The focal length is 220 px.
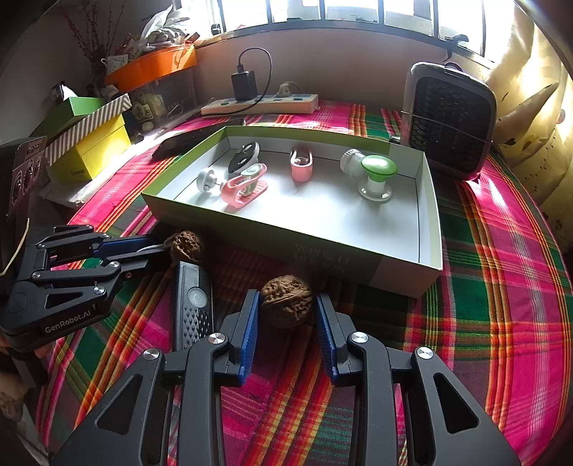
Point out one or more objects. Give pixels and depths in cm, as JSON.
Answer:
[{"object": "box", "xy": [426, 212], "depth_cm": 14.8}, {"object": "walnut", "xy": [287, 300], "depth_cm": 10.6}, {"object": "black gadget", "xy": [192, 305], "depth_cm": 11.3}]

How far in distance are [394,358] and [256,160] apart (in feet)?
0.72

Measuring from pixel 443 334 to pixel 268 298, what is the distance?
0.11 m

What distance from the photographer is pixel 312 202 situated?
191 mm

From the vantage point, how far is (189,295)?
0.12m

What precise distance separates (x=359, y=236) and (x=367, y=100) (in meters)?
0.46

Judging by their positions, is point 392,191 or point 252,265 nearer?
point 252,265

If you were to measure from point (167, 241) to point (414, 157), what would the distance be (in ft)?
0.78

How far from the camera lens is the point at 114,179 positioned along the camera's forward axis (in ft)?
0.96

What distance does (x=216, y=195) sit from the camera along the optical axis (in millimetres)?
209

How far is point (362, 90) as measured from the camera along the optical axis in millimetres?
419

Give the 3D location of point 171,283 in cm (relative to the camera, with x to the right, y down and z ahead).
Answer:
(-8.6, 3.3, 14.9)

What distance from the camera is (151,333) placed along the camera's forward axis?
123 mm

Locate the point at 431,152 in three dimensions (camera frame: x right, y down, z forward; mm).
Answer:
(171, -103, 200)

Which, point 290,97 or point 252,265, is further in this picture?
point 290,97

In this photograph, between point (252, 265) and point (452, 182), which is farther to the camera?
point (452, 182)

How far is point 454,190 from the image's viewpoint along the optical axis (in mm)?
193

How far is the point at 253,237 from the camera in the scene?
14.3 centimetres
